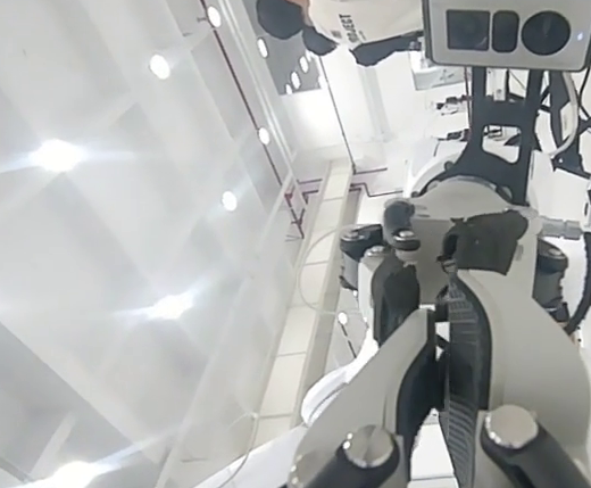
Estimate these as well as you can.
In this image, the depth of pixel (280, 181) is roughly 7.0 m.
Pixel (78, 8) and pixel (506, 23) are 5.5 m apart.
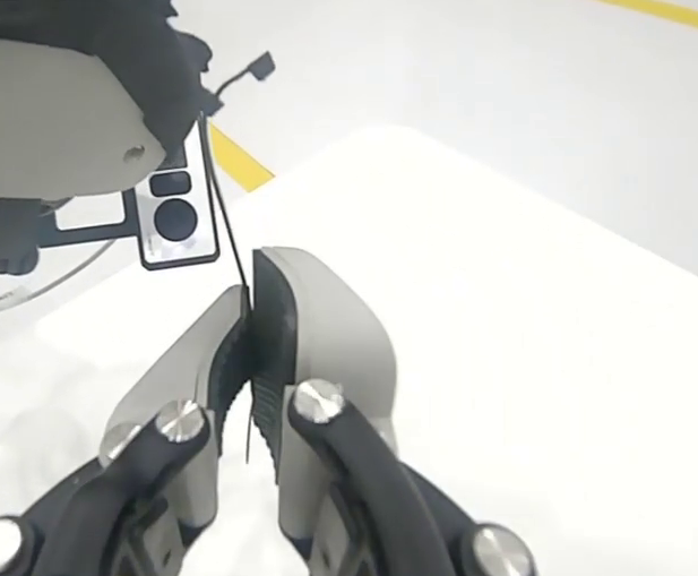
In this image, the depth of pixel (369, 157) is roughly 0.5 m.
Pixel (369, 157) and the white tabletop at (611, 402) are 0.3 m apart.
